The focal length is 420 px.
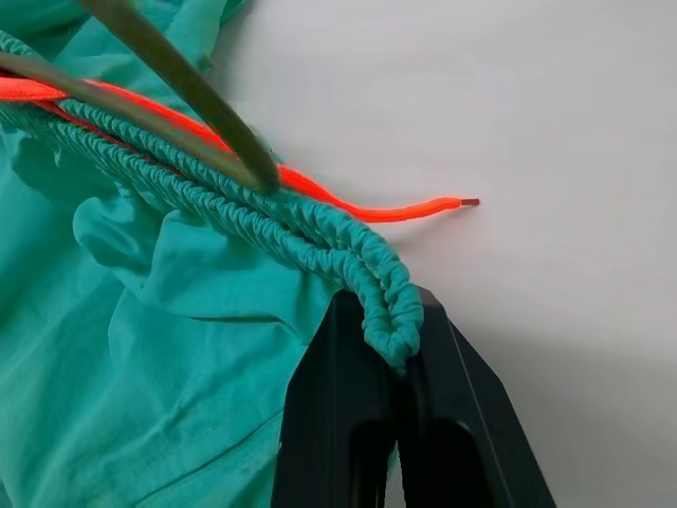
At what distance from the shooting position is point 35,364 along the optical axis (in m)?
0.136

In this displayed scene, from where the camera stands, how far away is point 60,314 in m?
0.145

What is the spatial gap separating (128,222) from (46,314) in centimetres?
4.8

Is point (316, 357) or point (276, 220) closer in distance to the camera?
point (316, 357)

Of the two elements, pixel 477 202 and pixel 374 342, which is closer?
pixel 374 342

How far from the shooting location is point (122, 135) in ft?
0.323

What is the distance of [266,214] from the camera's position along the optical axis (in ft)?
0.288

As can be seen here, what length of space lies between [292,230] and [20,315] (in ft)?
0.439

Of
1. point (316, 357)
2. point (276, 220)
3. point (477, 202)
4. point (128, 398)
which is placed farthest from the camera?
point (477, 202)

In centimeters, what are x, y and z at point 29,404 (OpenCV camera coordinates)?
(-9.6, 4.8, 13.0)

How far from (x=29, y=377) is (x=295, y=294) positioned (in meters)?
0.098

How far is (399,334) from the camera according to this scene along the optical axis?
64mm

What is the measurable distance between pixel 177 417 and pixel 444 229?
12.0 centimetres

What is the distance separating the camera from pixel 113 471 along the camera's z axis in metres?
0.115

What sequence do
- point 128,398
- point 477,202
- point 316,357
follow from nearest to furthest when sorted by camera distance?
point 316,357 → point 128,398 → point 477,202

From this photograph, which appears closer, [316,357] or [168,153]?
[316,357]

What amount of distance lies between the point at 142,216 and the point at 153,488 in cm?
8.2

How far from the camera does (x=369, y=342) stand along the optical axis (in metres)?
0.065

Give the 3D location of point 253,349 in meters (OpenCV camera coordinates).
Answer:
(-0.022, 0.027, 0.116)

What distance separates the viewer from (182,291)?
0.411 ft

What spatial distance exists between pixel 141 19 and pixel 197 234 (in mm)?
72

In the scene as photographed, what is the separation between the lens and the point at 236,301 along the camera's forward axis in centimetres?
11.6

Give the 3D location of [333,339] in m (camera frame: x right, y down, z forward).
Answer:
(0.000, 0.013, 0.065)
